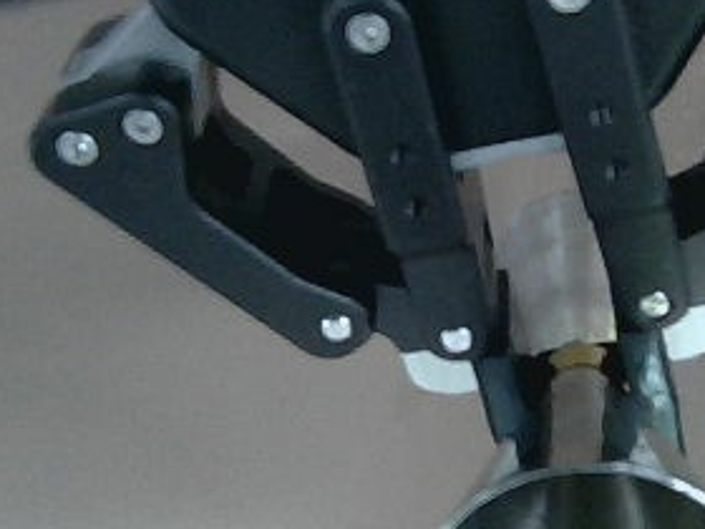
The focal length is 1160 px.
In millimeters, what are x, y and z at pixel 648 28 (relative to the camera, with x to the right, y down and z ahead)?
(37, -29, 143)

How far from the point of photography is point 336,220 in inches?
7.27

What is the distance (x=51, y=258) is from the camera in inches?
14.73

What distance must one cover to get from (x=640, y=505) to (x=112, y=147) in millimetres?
94

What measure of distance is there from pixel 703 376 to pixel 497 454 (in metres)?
0.17

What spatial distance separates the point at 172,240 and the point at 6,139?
0.23 m

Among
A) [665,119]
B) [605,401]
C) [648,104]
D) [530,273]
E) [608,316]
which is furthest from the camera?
[665,119]

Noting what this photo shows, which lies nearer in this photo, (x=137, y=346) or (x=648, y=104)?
(x=648, y=104)

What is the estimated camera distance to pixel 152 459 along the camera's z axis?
36.4cm

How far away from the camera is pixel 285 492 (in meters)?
0.36

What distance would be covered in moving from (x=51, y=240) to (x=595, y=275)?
21.7 centimetres

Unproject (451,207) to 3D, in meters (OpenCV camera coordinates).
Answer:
(0.014, -0.008, 0.159)

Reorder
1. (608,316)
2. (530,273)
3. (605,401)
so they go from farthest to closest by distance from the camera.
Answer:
(530,273) > (608,316) > (605,401)

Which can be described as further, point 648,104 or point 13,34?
point 13,34

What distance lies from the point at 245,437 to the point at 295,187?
188 millimetres

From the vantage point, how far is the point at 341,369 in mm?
354

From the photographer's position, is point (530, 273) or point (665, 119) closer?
point (530, 273)

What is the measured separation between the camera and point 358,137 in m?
0.15

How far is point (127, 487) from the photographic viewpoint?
0.36 metres

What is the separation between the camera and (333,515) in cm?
35.2

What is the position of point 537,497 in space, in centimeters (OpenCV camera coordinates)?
(2.8, 3.6, 17.7)

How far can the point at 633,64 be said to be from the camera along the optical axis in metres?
0.14
